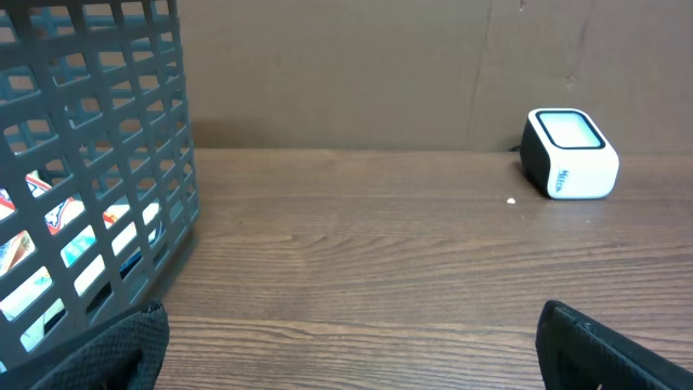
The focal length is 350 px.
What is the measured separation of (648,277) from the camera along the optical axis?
342 millimetres

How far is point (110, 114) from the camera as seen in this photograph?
0.718 feet

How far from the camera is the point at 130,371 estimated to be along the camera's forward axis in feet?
0.25

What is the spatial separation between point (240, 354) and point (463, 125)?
494 millimetres

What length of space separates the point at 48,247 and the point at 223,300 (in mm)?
164

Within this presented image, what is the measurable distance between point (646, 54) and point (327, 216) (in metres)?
0.54

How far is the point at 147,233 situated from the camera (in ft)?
0.89

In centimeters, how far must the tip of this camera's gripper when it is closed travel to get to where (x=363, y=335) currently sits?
21.1

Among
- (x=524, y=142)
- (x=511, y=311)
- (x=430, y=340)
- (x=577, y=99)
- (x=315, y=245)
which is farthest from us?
(x=577, y=99)

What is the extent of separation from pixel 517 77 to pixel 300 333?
501 millimetres

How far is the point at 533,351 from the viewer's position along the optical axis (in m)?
0.09

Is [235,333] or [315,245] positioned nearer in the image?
[235,333]

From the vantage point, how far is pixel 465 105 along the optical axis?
0.58 meters

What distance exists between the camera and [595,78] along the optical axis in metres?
0.54

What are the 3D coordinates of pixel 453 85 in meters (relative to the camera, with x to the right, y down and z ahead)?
(0.170, -0.179, 0.563)

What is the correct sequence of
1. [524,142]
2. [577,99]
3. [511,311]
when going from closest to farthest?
1. [511,311]
2. [524,142]
3. [577,99]

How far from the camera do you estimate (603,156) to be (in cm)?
43.9

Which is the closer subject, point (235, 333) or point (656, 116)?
point (235, 333)

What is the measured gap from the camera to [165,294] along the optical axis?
330 mm

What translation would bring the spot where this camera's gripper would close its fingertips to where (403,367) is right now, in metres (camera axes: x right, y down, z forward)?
(0.043, 0.096, 0.169)

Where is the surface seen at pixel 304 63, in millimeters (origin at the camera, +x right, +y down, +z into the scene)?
(-68, -212, 560)

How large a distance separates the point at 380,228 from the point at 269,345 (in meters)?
0.19

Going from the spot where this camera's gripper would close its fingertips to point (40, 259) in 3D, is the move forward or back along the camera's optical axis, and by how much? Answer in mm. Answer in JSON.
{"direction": "forward", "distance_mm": 80}

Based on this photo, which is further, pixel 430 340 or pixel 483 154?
pixel 483 154

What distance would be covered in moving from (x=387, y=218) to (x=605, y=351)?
1.205ft

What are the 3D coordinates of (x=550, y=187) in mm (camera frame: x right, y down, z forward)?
(264, -11, 455)

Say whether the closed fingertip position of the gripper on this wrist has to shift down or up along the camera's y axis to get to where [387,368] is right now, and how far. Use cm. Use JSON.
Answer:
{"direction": "down", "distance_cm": 9.6}
